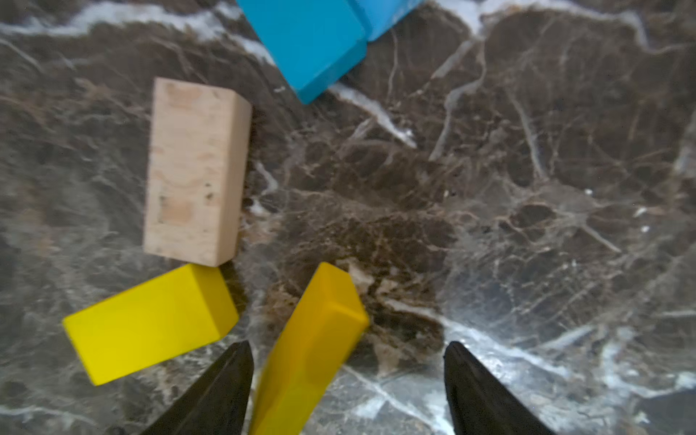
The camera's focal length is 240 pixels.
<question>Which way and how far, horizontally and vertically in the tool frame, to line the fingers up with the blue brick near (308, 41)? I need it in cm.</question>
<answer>left by 1.2 cm and up by 10.0 cm</answer>
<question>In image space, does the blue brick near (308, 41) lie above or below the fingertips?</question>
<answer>above</answer>
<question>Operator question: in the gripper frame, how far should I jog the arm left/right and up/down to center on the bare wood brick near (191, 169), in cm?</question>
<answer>left by 5.4 cm and up by 6.3 cm</answer>
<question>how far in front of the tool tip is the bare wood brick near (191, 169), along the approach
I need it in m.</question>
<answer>0.022 m</answer>
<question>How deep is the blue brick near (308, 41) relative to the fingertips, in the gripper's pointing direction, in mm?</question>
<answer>32 mm</answer>
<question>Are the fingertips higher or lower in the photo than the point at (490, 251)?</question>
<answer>lower</answer>
